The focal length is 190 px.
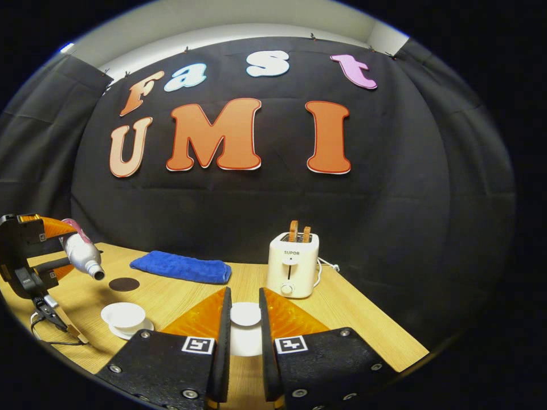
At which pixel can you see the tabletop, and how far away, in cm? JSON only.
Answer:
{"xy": [360, 324], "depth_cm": 25.3}

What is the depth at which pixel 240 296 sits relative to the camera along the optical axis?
0.408m

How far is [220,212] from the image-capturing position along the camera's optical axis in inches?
24.35

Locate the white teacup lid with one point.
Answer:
(245,314)

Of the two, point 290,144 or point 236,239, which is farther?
point 236,239

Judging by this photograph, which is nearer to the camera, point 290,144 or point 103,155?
point 290,144

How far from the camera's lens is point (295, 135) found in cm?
56.5

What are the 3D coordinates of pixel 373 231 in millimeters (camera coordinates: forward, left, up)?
(563, -352, -99)

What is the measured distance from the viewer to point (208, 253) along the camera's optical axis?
25.37 inches

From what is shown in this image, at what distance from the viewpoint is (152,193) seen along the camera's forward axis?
624 millimetres

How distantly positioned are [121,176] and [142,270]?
1.694 feet

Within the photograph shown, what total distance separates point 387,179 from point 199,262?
2.417 ft

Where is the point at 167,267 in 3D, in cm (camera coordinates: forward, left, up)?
(51.1, 35.4, -24.4)

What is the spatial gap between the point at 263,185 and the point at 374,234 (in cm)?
43.2

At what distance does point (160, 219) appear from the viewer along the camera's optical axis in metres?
0.629

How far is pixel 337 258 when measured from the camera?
60.6cm

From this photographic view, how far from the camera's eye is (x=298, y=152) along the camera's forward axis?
22.41 inches

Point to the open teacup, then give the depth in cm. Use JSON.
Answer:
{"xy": [123, 316], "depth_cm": 15.5}

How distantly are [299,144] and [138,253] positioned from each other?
2.692 feet
